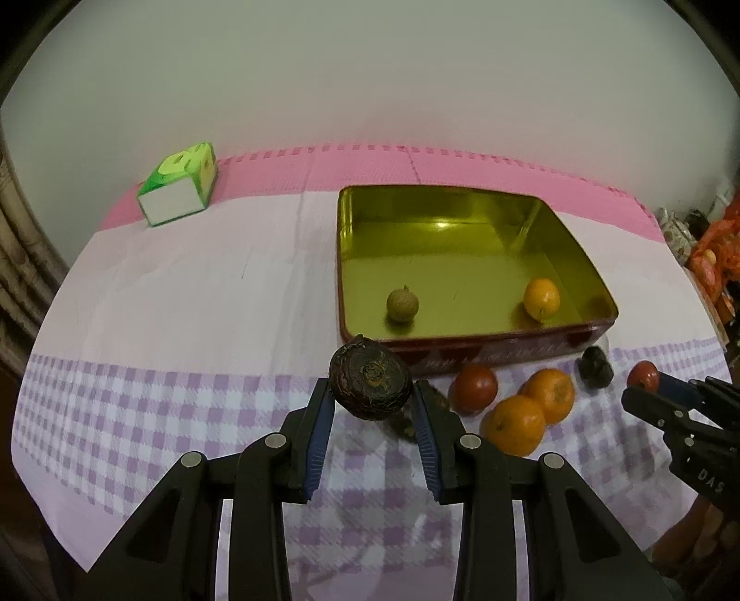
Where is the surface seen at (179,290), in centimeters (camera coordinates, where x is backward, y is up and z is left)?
(-24.2, 2.3, 19.5)

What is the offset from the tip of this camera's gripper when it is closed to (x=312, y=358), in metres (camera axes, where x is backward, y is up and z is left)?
(-0.077, 0.001, 0.043)

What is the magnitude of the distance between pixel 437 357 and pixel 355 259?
5.21 inches

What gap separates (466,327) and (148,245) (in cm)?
39.1

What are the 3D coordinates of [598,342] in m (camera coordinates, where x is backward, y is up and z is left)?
(-0.213, -0.029, -0.225)

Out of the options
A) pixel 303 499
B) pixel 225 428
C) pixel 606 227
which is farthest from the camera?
pixel 606 227

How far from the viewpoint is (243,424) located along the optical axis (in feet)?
0.57

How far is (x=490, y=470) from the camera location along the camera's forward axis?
0.06 meters

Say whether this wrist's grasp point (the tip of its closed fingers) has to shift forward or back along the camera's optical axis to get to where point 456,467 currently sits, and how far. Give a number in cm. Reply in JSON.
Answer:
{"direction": "back", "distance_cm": 6.0}

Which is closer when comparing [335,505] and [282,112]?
[335,505]

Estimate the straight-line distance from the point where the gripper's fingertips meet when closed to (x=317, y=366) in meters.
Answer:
0.08

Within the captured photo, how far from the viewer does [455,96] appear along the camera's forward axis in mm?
358

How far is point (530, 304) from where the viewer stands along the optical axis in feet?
0.72

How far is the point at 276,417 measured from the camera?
0.585ft

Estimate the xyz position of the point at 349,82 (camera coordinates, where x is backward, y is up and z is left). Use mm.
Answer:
(-342, 366, 34)

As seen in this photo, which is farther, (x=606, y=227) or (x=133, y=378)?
(x=606, y=227)

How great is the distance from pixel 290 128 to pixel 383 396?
475 mm

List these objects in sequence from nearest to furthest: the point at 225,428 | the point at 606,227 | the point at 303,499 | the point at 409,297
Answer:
the point at 303,499
the point at 225,428
the point at 409,297
the point at 606,227

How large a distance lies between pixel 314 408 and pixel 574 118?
0.64 metres

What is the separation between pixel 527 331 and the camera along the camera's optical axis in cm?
16.6

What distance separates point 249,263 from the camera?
26.4 centimetres

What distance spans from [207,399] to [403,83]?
49.6cm

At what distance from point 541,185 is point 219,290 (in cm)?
51.0

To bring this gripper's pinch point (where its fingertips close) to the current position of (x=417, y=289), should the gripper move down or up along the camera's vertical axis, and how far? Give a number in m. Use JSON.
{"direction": "up", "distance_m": 0.055}

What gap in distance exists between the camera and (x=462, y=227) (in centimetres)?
30.4

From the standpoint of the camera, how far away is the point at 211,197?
0.35 meters
